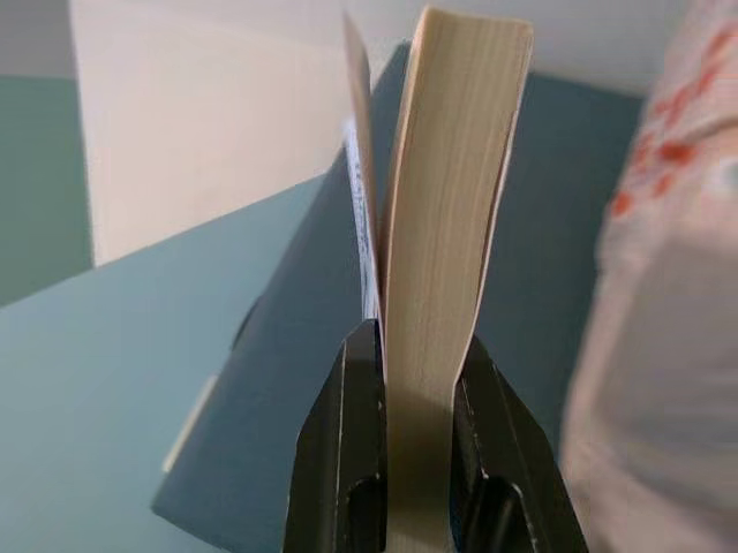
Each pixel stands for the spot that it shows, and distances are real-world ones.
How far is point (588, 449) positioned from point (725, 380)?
5.46 inches

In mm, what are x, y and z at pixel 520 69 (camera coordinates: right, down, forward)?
(26, -34, 79)

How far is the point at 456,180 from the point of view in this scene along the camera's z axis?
0.08 meters

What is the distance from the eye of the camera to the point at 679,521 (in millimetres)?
258

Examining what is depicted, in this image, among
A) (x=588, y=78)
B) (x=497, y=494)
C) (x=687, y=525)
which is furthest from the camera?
(x=588, y=78)

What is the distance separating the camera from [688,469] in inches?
9.51

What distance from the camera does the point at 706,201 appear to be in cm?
31.2

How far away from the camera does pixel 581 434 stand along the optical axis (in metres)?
0.37

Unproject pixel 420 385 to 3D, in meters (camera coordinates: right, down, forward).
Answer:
(0.009, 0.019, 0.076)

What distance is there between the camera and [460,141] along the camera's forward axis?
3.10 inches

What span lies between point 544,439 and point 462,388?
0.01 m

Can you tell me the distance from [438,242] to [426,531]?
0.165 feet

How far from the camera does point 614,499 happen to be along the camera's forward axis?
31.1 cm

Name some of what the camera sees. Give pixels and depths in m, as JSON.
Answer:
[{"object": "page block", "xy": [444, 265], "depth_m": 0.077}]

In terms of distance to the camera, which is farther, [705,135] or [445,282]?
[705,135]

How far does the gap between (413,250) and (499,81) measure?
3.3 cm

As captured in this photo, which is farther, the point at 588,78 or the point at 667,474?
the point at 588,78

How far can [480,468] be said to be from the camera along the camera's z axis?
0.212 feet
